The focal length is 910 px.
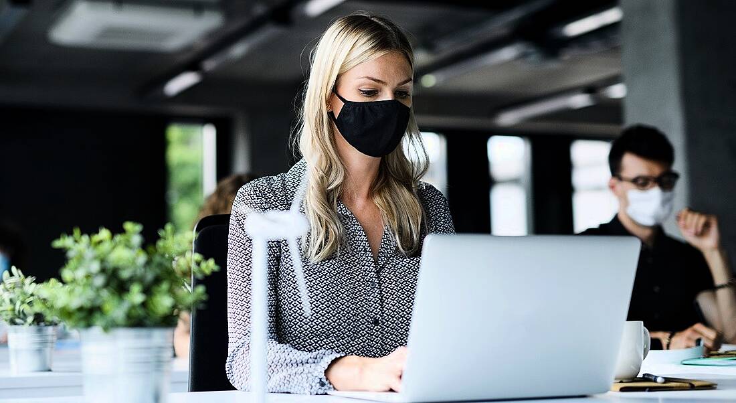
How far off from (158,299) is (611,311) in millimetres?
669

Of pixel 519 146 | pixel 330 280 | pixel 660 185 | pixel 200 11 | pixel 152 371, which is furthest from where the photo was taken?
pixel 519 146

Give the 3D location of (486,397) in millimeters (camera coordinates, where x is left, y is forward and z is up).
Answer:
(-179, 1386, -297)

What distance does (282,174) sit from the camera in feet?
6.77

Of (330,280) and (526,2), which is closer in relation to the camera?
(330,280)

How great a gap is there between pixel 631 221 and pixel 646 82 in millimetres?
1875

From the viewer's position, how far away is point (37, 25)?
7.71 meters

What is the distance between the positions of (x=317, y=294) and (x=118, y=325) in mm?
753

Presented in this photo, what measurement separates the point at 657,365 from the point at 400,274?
620 millimetres

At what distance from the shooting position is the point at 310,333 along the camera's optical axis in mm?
1892

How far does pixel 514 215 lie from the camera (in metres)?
11.9

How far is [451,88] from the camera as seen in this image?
10539mm

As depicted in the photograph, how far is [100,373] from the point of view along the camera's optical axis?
1222 millimetres

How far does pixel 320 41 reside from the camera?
2.05 metres

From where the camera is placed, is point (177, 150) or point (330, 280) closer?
point (330, 280)

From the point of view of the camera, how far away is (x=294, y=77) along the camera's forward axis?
32.5 feet

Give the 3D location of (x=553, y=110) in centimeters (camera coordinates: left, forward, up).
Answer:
(-212, 1045, 105)

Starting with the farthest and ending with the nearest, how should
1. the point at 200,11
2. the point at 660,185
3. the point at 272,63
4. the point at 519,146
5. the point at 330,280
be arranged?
1. the point at 519,146
2. the point at 272,63
3. the point at 200,11
4. the point at 660,185
5. the point at 330,280

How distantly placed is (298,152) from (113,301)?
48.1 inches

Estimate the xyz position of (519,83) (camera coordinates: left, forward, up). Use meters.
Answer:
(-1.71, 10.32, 1.34)

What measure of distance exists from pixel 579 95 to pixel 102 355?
27.7 ft

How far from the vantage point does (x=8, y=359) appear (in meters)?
2.96

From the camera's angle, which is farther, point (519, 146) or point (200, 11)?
point (519, 146)
